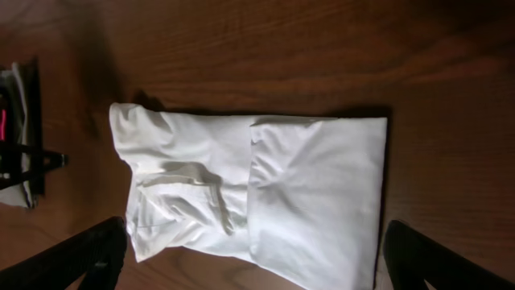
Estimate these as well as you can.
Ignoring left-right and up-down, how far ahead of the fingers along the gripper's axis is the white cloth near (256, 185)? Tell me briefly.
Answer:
The white cloth near (256, 185): 18 cm.
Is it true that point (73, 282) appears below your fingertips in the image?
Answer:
Yes.
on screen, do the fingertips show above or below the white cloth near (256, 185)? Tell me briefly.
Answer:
The fingertips appear below the white cloth near (256, 185) in the photo.
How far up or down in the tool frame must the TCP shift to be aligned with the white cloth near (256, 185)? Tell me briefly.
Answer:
It's 10 cm down in the gripper's frame.
